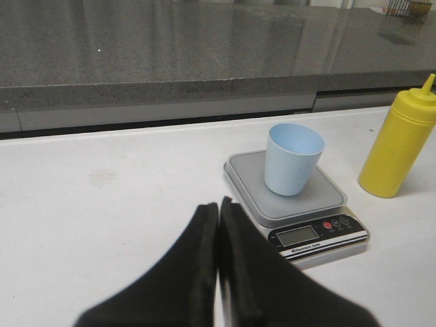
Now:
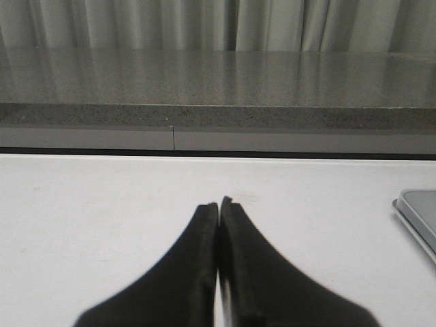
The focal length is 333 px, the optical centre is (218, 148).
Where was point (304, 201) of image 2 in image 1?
[156, 171]
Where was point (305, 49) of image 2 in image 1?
out of view
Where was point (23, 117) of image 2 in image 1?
out of view
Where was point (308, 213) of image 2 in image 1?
[159, 183]
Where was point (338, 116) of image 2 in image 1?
[183, 89]
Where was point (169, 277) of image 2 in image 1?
on the gripper
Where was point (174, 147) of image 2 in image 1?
[20, 127]
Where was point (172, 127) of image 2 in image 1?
[14, 109]
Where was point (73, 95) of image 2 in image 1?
out of view
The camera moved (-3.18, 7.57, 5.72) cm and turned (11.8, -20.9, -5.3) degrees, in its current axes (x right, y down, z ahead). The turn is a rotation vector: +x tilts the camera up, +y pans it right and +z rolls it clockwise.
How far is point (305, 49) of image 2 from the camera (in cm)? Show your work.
In image 1: out of view, so can't triangulate
Estimated depth ≈ 111.3 cm
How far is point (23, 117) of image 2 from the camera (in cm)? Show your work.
In image 1: out of view, so can't triangulate
Estimated depth ≈ 56.8 cm
